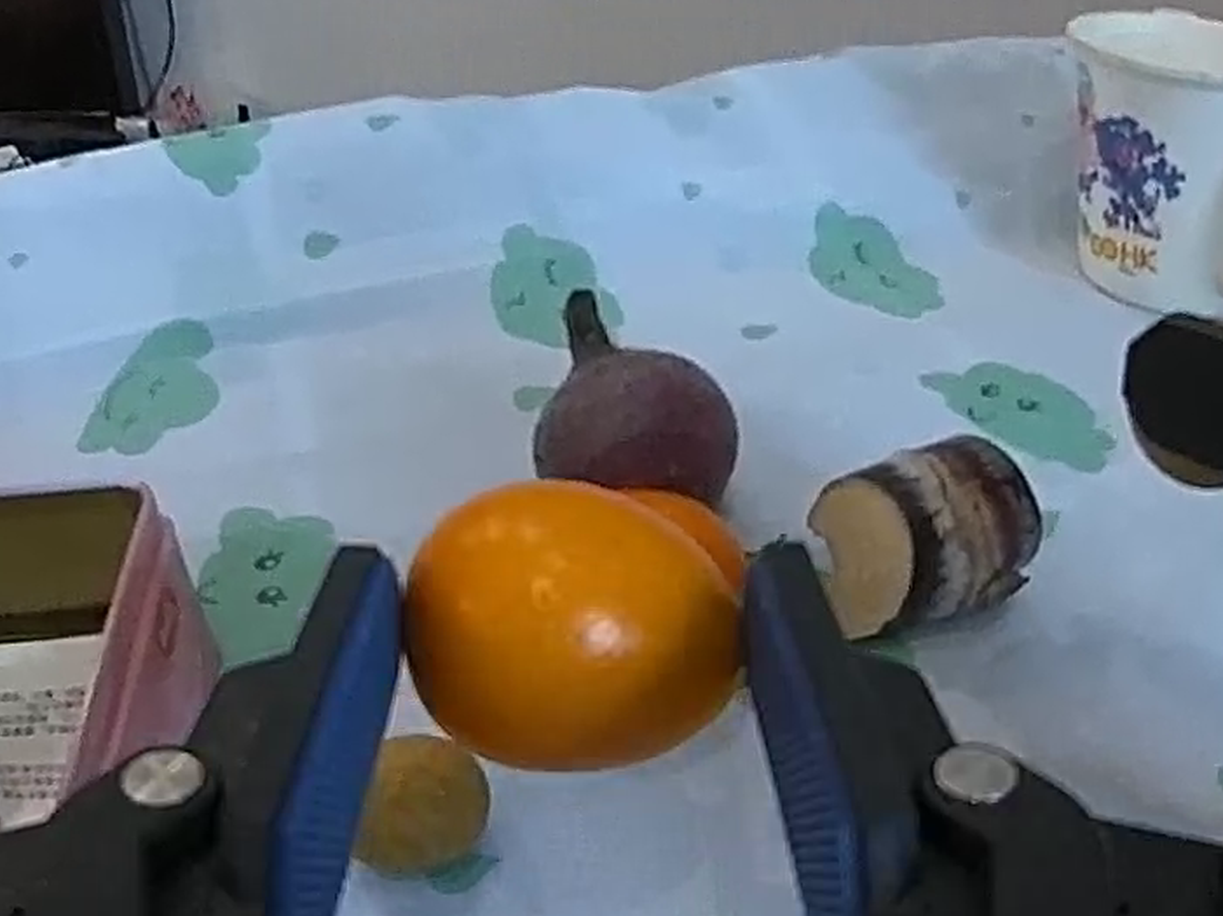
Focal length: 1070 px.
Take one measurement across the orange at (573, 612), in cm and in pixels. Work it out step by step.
Physical span ≈ 3.2 cm
Endpoints: (573, 484), (573, 768)
Span in the image = 768 − 484 = 284 px
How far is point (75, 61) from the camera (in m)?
1.660
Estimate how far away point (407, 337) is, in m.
0.364
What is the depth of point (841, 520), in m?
0.227
